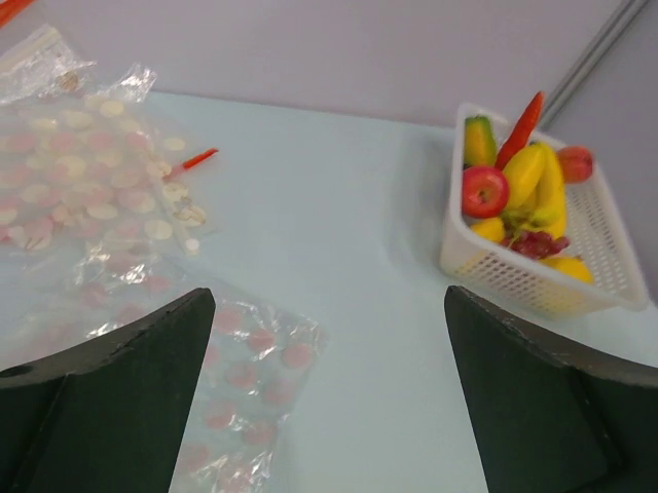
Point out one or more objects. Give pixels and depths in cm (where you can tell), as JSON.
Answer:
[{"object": "flat pink-dotted clear bag", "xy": [252, 370]}, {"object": "red apple", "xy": [484, 190], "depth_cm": 54.6}, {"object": "peach", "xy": [575, 162], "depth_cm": 62.6}, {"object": "red chili", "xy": [521, 128], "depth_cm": 63.6}]

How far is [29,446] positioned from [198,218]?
1.361 ft

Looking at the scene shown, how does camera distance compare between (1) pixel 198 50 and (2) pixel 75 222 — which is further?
(1) pixel 198 50

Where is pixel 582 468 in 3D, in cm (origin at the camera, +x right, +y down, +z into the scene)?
(4.6, 4.1, 7.2)

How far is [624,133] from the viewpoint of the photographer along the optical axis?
0.700m

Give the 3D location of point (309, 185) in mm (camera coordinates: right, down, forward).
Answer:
(-24, -79, 557)

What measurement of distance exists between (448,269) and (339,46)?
1.195ft

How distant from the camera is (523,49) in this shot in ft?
2.259

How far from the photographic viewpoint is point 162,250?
16.61 inches

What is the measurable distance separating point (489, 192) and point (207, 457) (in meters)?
0.454

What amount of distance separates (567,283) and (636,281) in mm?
96

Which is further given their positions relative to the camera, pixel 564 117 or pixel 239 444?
pixel 564 117

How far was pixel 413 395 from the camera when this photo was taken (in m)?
0.403

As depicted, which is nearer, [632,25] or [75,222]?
[75,222]

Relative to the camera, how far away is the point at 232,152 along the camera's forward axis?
55.1 cm

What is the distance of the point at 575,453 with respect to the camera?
0.072 m

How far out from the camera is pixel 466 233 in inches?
17.37

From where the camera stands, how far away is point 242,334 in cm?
38.9
